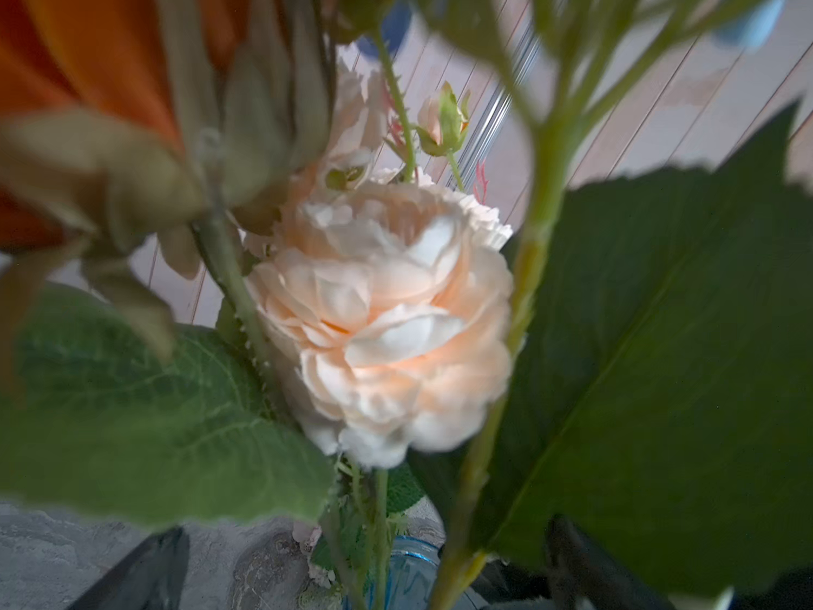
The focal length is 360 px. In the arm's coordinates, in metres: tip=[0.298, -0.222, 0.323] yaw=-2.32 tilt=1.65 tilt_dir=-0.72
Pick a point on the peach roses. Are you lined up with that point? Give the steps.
Peach roses: pixel (382, 330)
Going straight down, the gripper lands: below the picture
Gap right in the picture ≈ -0.014 m
Gap up in the picture ≈ 0.014 m
Picture right, in the arm's axes = (cos(yaw), sin(yaw)) = (cos(-2.32), sin(-2.32)) = (-0.681, -0.732)
Picture up, in the arm's axes = (-sin(yaw), cos(yaw)) = (0.732, -0.681)
Move = gap right · picture right + gap up · picture up = -0.014 · (-0.681, -0.732) + 0.014 · (0.732, -0.681) = (0.020, 0.001) m
New position = tip + move = (0.298, -0.222) + (0.020, 0.001) = (0.318, -0.221) m
Length of the move = √(0.020² + 0.001²) = 0.02002 m
Lined up (within 0.02 m)? 0.02002 ≥ 0.02, so no
